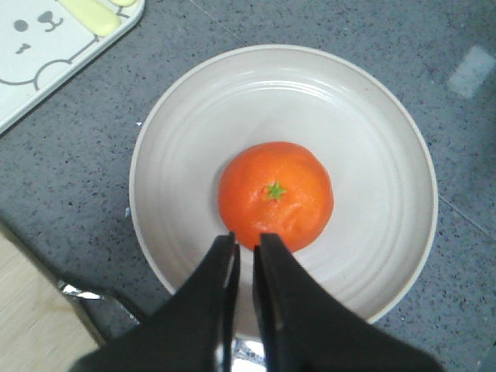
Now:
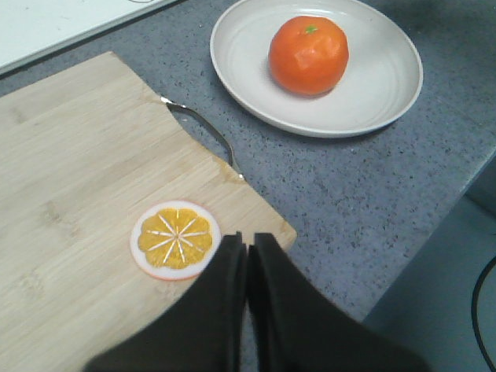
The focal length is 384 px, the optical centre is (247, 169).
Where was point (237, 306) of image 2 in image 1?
on the gripper
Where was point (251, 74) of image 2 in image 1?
[198, 206]
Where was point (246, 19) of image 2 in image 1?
[184, 109]
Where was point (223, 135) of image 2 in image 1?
hidden
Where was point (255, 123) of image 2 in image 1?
hidden
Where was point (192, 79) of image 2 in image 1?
[113, 229]
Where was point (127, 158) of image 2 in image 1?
out of view
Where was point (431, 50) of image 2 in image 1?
[448, 121]
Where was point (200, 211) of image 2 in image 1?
out of view
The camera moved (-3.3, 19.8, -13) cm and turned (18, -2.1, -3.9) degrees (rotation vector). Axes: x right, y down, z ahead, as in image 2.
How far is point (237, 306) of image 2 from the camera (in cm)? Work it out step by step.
Same point in image 1: it moves with the camera, so can't triangulate
Estimated depth ≈ 9.2 cm
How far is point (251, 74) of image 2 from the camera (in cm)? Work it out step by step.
Same point in image 1: (198, 206)
Lens distortion: small
With the camera's turn undone = (198, 206) rotated by (-18, 2.1, 3.9) degrees = (202, 332)
Disparity in y = 332 - 74 = 258 px
Pixels from centre = 332 - 169 = 163 px
Depth = (focal length * move down - pixels from centre * move ahead) / disparity = (384 * 19.8 - 163 * (-13)) / 258 = (7603.2 - (-2119)) / 258 = 9722.2 / 258 = 37.7 cm
